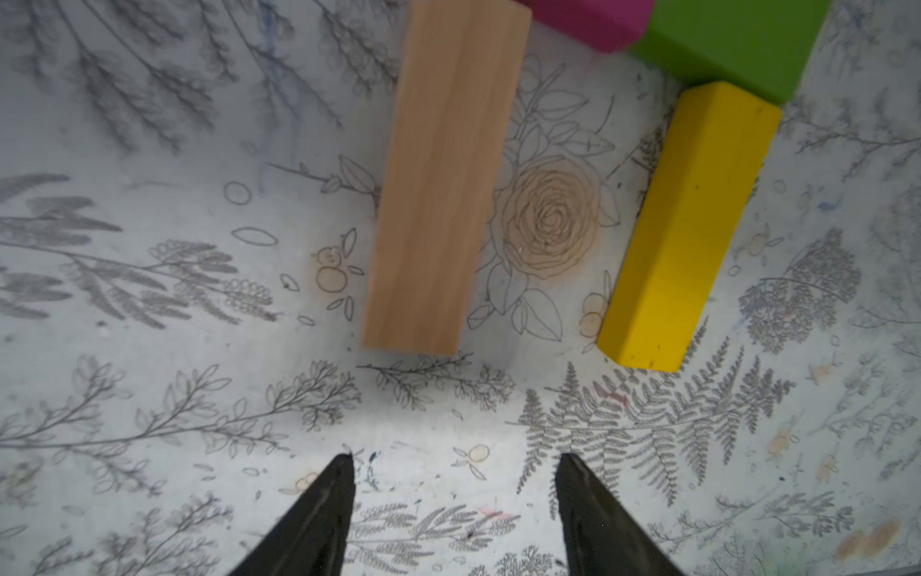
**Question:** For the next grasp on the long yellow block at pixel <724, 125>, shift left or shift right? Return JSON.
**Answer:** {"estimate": "right"}

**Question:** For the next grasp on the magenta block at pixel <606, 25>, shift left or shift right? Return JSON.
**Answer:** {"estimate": "right"}

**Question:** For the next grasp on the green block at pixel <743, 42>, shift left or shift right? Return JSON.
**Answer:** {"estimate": "right"}

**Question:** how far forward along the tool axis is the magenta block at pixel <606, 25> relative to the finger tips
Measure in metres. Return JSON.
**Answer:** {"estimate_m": 0.046}

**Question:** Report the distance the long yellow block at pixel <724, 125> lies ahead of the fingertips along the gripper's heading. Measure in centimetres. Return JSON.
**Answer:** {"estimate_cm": 5.2}

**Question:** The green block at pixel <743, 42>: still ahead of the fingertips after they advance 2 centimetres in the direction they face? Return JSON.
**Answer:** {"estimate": true}

